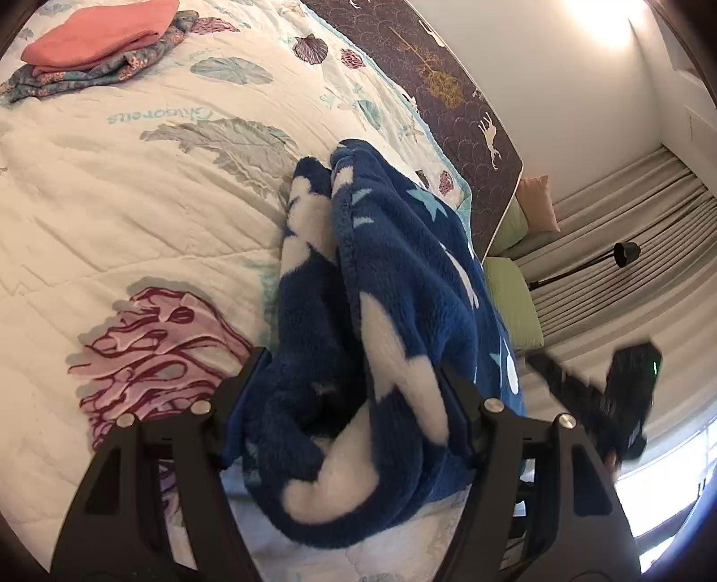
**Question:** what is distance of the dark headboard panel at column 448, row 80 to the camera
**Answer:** 0.893 m

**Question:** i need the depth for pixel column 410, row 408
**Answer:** 0.074 m

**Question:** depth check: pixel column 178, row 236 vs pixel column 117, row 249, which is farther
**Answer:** pixel column 178, row 236

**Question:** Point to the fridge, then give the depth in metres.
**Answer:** The camera can't see the fridge from here.

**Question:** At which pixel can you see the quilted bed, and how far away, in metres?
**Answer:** column 134, row 201, 0.106 m

